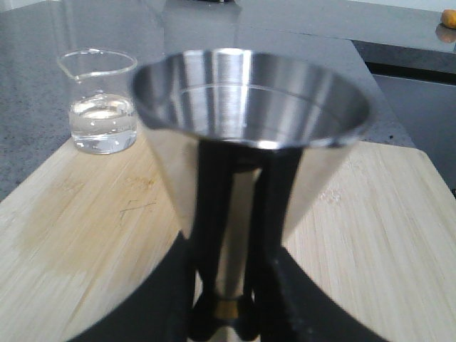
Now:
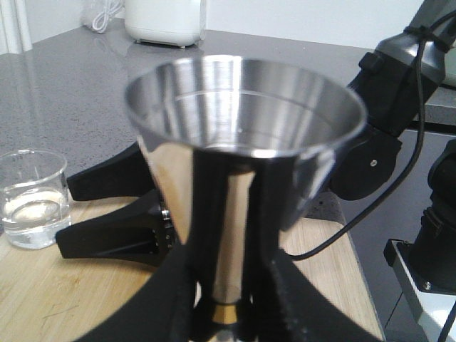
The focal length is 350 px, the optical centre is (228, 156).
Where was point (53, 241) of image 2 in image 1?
[121, 148]
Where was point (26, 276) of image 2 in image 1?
[98, 175]
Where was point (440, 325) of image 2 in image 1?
out of view
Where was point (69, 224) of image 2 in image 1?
[135, 134]
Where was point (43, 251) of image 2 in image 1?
[112, 156]
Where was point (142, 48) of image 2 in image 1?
[180, 1]
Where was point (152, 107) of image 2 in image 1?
moved
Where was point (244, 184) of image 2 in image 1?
moved
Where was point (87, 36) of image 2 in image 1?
out of view
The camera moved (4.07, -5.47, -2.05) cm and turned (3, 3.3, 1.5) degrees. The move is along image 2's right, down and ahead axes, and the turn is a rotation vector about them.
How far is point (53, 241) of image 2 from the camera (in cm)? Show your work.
Match in image 1: (121, 148)
Lens distortion: small
With the camera's turn undone = (121, 148) rotated by (-3, -3.3, -1.5) degrees = (99, 169)
Disparity in y = 169 - 241 = -72 px
Pixels from centre = 169 - 156 = 13 px
Depth = (focal length × move down - pixels from centre × move ahead) / disparity = (350 × (-5.47) - 13 × (-2.05)) / (-72) = (-1914.5 - (-26.65)) / (-72) = -1887.85 / (-72) = 26.2 cm
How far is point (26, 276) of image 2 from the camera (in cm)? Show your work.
Match in image 1: (98, 175)
Lens distortion: small
With the camera's turn undone = (98, 175) rotated by (-3, -3.3, -1.5) degrees = (75, 198)
Disparity in y = 198 - 276 = -78 px
Pixels from centre = 198 - 156 = 42 px
Depth = (focal length × move down - pixels from centre × move ahead) / disparity = (350 × (-5.47) - 42 × (-2.05)) / (-78) = (-1914.5 - (-86.1)) / (-78) = -1828.4 / (-78) = 23.4 cm
